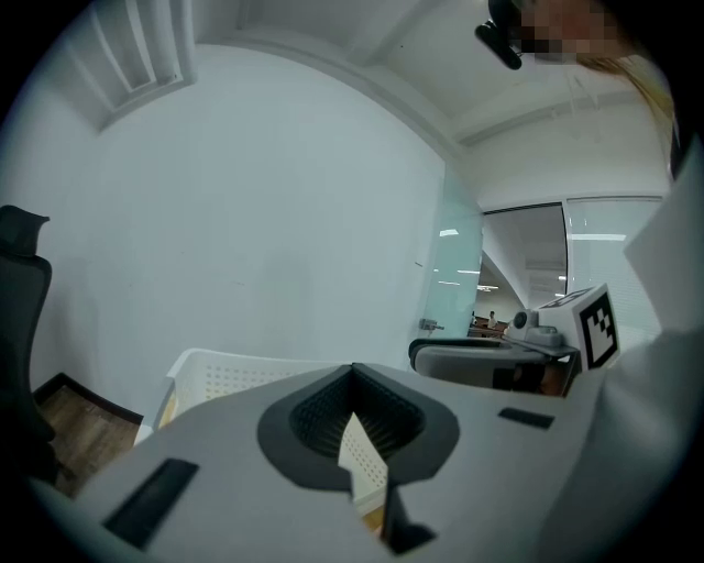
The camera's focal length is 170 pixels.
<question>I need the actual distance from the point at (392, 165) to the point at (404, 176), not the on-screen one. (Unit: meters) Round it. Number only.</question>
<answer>0.12</answer>
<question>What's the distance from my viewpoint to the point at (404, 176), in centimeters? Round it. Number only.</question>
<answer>101</answer>
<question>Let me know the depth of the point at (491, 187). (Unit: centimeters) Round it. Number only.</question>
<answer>147</answer>
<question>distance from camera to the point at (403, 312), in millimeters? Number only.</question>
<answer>1107</answer>
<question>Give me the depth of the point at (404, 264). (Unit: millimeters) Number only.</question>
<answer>1068</answer>
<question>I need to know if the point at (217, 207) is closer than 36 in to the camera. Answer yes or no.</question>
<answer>Yes</answer>
